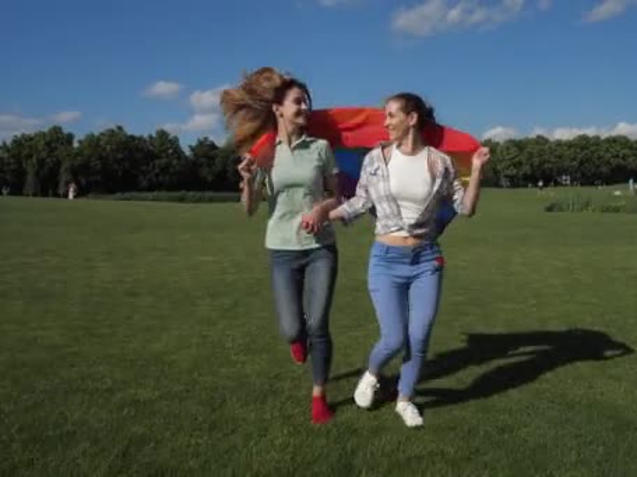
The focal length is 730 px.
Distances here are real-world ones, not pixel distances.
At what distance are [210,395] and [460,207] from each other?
2558 mm

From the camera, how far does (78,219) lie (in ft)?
107

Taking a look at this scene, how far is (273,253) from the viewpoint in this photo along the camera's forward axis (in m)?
5.63

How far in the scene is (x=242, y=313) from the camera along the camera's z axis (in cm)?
1021

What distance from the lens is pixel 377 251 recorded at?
18.1ft

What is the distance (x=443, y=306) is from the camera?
10.9 m

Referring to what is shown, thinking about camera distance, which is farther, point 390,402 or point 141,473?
point 390,402

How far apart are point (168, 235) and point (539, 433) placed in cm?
2079

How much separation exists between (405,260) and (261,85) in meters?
1.71

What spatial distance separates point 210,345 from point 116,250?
38.8 ft

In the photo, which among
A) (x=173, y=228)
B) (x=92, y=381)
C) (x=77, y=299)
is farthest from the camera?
(x=173, y=228)

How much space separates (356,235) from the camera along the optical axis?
26.4 metres

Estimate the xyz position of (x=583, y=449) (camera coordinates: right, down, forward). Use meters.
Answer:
(1.75, 1.40, 4.76)

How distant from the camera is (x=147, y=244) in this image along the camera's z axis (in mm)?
21008

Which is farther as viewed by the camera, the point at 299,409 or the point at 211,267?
the point at 211,267

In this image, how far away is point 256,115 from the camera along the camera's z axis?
573cm

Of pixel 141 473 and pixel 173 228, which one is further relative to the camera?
pixel 173 228

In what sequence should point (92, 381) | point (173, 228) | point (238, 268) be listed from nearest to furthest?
point (92, 381) → point (238, 268) → point (173, 228)

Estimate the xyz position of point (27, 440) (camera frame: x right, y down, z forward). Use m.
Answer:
(-1.94, 1.34, 4.98)

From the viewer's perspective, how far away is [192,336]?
336 inches

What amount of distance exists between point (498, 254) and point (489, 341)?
10644 millimetres

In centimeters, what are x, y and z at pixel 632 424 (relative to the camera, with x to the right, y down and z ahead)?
(231, 138, 529)

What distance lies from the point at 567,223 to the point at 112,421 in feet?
95.8
